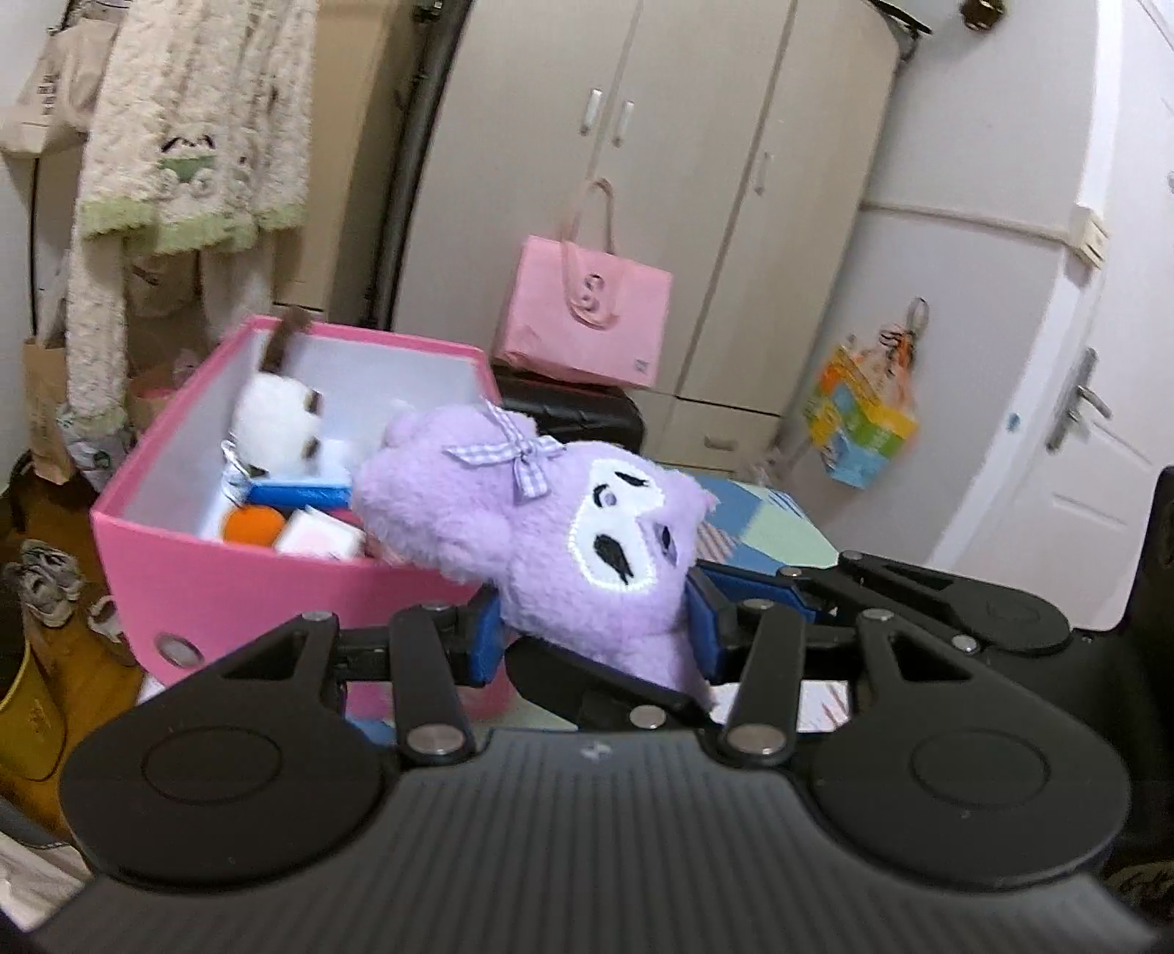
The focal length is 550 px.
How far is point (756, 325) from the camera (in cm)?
129.6
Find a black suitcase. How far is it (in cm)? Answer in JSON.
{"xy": [572, 415], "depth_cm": 104.5}
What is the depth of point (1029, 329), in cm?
72.3
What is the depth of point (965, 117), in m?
0.845
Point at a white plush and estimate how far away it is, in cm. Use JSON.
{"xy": [282, 425], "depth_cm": 34.0}
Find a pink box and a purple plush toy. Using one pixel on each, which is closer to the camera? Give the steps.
Pink box: at (295, 595), depth ≈ 18.9 cm
Purple plush toy: at (557, 541), depth ≈ 12.9 cm
Depths: 12.9 < 18.9
Closer to the camera: purple plush toy
